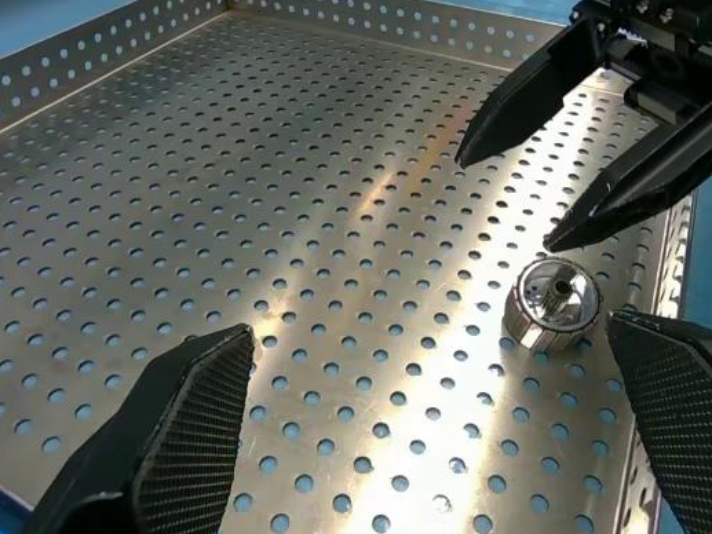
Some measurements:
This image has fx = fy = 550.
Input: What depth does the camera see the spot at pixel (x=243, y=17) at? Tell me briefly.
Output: Maybe 50.6 cm.
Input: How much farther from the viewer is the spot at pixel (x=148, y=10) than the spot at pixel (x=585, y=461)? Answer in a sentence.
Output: It's 21.8 cm deeper.
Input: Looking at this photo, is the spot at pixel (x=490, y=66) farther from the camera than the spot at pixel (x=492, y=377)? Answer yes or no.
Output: Yes
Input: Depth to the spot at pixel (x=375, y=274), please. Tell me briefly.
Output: 28.6 cm or so.
